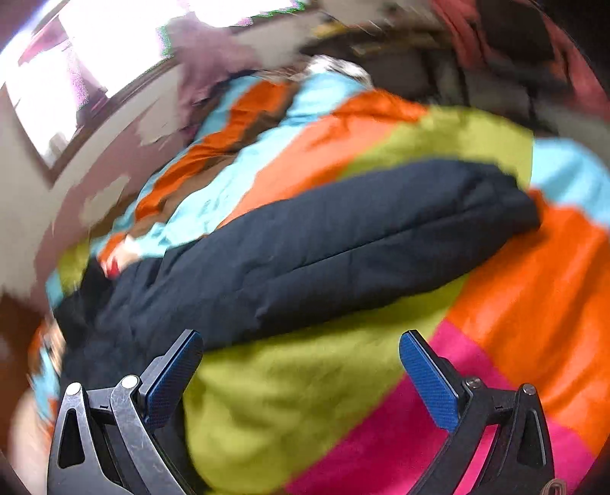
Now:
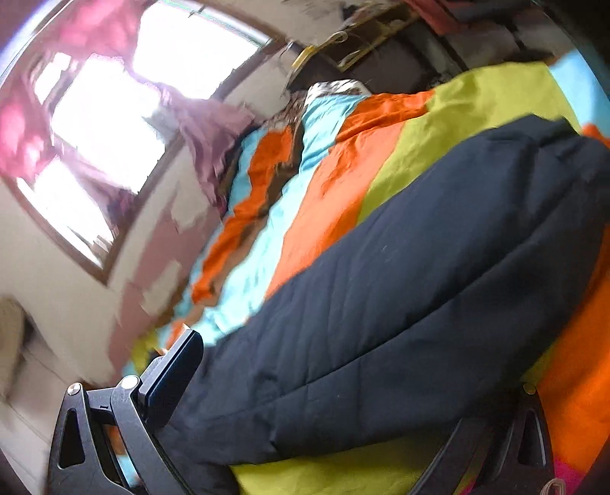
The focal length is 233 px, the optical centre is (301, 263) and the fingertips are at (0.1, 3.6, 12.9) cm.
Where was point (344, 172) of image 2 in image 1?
[331, 139]
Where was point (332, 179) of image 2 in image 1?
[319, 141]
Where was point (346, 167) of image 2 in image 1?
[335, 136]
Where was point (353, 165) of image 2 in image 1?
[341, 137]
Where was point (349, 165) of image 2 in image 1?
[338, 136]
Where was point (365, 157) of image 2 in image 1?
[354, 135]
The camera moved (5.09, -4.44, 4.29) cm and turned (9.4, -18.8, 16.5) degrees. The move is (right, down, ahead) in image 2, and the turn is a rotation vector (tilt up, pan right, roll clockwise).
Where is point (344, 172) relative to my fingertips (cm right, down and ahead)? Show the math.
Match in image 1: (331, 139)
Lens distortion: too large to triangulate
Depth ~ 30.5 cm
Right of the camera ~ 6.0 cm
Down from the camera ~ -12.7 cm
From the fingertips = (right, down, depth) - fingertips = (6.0, -12.7, 30.5) - (0.1, 3.6, 12.9) = (5.9, -16.3, 17.6) cm
If I closed now, would that point be between the fingertips? no
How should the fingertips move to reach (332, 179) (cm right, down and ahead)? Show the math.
Match in image 1: (319, 141)
Lens distortion: too large to triangulate
Depth ~ 31.8 cm
Right of the camera ~ 4.5 cm
Down from the camera ~ -12.1 cm
From the fingertips = (right, down, depth) - fingertips = (4.5, -12.1, 31.8) - (0.1, 3.6, 12.9) = (4.4, -15.7, 18.9) cm
If I closed now, would that point be between the fingertips? no
